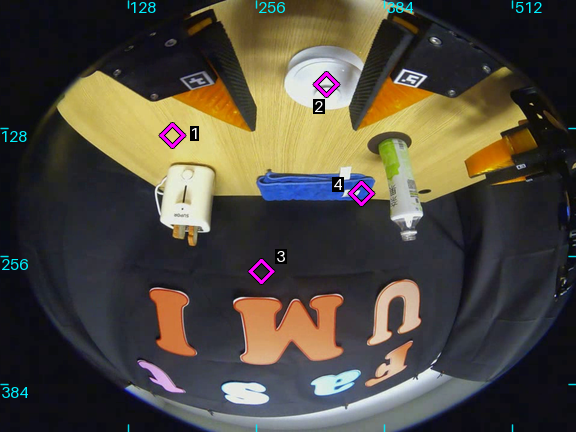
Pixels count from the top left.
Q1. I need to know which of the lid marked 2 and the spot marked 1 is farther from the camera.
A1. the spot marked 1

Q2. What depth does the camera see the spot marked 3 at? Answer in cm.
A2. around 62.9 cm

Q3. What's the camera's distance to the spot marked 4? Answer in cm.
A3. around 59.9 cm

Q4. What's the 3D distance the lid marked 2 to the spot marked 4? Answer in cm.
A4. around 51.6 cm

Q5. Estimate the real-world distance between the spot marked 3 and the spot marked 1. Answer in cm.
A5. around 52.7 cm

